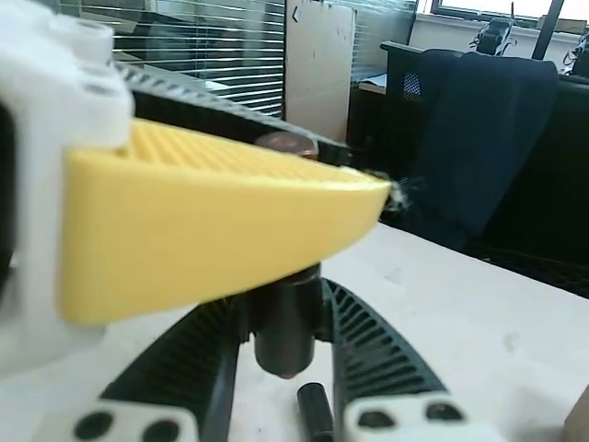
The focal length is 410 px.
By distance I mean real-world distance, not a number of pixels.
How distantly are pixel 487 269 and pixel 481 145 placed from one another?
143 millimetres

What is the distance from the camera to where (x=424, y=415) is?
7.6 cm

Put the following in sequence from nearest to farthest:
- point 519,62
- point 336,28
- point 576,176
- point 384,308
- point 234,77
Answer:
1. point 384,308
2. point 519,62
3. point 576,176
4. point 234,77
5. point 336,28

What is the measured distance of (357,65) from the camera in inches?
62.68

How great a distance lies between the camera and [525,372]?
0.32m

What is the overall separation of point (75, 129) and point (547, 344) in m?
0.39

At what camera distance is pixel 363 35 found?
5.089 ft

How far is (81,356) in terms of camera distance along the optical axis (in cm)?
27.0

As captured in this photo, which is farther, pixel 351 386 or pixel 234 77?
pixel 234 77

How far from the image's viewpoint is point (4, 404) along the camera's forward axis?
0.763 feet

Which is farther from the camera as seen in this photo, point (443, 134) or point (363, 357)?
point (443, 134)

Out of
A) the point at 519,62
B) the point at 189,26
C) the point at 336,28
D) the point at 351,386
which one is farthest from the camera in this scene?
the point at 336,28

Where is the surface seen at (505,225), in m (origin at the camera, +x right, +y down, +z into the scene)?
(0.312, 0.006, 0.643)

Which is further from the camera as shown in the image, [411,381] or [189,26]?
[189,26]

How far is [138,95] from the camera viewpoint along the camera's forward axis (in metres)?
0.09

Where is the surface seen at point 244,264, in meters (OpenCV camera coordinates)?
(-0.010, 0.007, 0.069)

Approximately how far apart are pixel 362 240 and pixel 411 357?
0.36 meters

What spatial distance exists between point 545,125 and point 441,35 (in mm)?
1801

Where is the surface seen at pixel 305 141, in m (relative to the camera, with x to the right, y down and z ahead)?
(0.000, -0.020, 0.102)

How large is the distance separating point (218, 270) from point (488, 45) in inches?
48.62

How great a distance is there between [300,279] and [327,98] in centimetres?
133.6

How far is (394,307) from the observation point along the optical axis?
0.36 m

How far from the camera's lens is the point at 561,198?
0.58 metres
